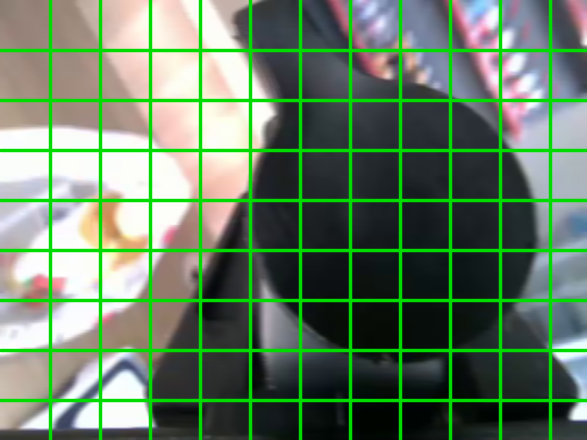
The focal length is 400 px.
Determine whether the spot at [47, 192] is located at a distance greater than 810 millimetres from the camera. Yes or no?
no
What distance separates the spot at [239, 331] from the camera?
I'd estimate 81 millimetres.
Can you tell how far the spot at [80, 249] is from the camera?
Estimated at 350 millimetres.
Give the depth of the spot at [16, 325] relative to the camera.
It's about 320 millimetres away.
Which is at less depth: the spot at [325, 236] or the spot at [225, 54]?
The spot at [325, 236], it seems.
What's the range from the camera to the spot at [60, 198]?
466 millimetres or so.
